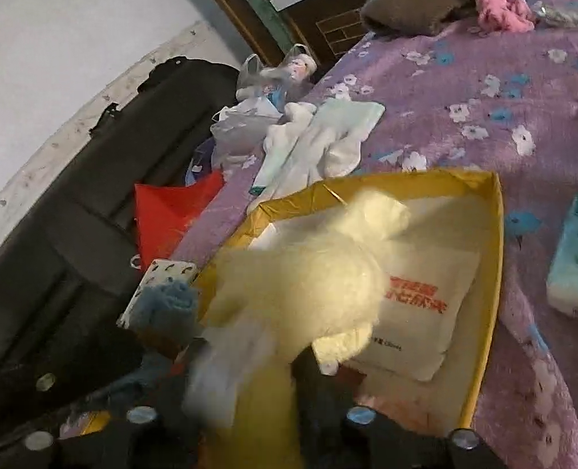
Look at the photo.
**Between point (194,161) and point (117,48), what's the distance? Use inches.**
25.7 inches.

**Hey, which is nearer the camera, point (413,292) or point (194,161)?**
Point (413,292).

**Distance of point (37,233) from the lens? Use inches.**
34.2 inches.

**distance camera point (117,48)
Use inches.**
46.5 inches.

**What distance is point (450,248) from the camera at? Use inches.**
7.1 inches.

